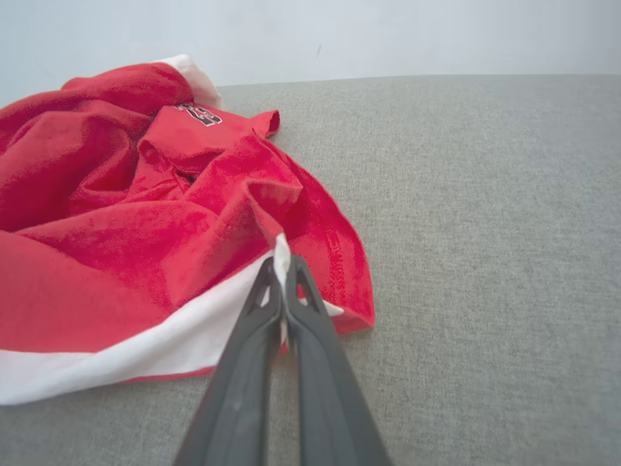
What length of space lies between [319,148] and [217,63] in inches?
17.83

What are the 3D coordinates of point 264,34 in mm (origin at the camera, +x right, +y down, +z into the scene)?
(-76, -329, 546)

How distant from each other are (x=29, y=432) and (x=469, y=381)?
19.2 centimetres

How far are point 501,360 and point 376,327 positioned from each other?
0.05 metres

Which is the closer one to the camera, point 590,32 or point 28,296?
point 28,296

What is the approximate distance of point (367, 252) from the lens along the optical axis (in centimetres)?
17.2

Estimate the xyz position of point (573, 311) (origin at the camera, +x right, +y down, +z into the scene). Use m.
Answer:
(0.115, 0.034, 0.138)

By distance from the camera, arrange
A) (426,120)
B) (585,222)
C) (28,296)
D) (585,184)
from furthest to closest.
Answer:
(426,120) > (585,184) > (585,222) > (28,296)

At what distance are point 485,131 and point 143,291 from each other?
253mm

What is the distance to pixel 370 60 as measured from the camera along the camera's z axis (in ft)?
1.78

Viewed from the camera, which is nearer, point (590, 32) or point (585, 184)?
point (585, 184)

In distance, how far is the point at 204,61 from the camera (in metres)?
0.59

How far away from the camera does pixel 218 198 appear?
0.542ft

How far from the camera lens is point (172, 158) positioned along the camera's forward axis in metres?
0.19

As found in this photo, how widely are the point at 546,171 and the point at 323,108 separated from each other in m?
0.18

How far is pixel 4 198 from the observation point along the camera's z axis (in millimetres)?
173

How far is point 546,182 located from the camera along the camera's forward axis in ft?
0.65

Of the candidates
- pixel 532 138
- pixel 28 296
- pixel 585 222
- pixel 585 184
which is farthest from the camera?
pixel 532 138

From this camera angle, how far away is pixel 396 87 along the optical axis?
0.33 meters

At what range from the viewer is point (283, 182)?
0.16m

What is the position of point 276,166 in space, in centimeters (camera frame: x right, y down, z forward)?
(-1.8, -3.5, 16.9)

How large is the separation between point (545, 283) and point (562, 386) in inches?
1.91

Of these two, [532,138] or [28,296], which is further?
[532,138]
